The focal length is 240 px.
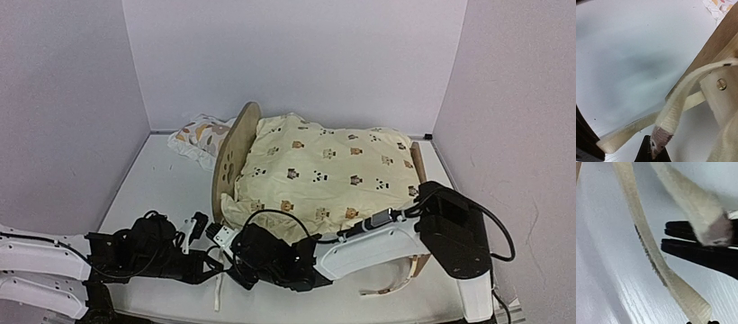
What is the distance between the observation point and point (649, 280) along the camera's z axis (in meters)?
0.172

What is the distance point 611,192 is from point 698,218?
0.102 meters

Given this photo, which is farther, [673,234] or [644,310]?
[644,310]

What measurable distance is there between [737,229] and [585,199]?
0.112 meters

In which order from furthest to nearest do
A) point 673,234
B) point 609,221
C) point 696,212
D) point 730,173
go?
1. point 730,173
2. point 609,221
3. point 673,234
4. point 696,212

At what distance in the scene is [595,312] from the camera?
15.5 centimetres

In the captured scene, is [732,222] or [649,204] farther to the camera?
[649,204]

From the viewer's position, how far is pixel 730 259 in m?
0.087

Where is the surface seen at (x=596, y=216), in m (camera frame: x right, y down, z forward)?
(-0.042, -0.018, 0.161)

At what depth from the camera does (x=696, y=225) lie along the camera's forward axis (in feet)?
0.270

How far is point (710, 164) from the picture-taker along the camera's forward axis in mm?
204

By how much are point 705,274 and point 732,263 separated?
4.17 inches

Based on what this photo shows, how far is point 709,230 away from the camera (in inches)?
3.23

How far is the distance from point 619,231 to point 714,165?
0.110m

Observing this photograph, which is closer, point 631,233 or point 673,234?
point 673,234

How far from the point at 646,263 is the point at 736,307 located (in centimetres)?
9.4

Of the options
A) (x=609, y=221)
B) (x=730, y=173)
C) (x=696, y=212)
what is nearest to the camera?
(x=696, y=212)

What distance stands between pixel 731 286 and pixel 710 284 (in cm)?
2.3

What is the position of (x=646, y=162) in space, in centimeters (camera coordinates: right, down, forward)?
(-1.0, -6.3, 17.9)

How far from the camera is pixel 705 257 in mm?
94

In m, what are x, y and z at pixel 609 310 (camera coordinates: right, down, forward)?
(-0.034, 0.047, 0.158)

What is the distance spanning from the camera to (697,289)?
18.6 centimetres

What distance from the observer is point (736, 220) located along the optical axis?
0.087 m
